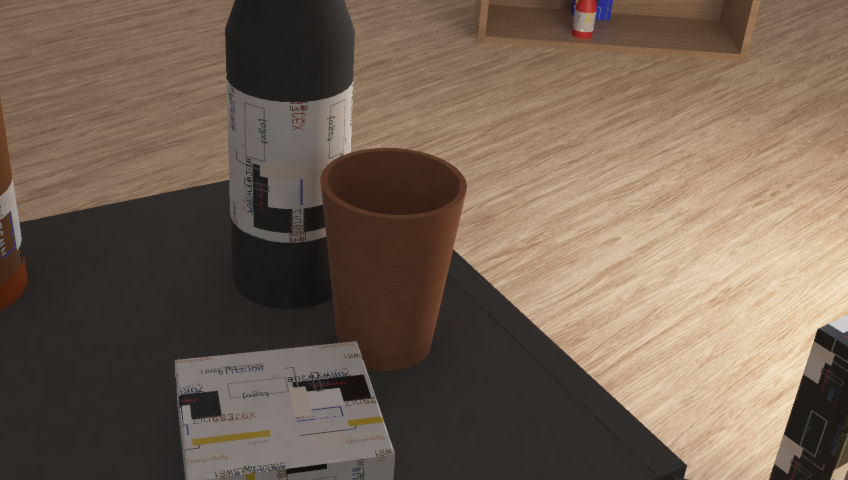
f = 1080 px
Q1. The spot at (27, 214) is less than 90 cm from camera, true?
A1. No.

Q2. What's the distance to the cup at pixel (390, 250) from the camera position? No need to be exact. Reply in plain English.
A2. It's roughly 47 cm from the lens.

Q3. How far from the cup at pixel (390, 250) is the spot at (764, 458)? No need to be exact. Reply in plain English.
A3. The distance is about 88 cm.

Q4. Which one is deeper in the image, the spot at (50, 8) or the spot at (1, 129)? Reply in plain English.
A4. The spot at (50, 8), it's more distant.

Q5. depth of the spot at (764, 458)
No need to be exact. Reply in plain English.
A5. The depth is 121 cm.

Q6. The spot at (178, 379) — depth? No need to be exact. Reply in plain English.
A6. It's about 45 cm away.

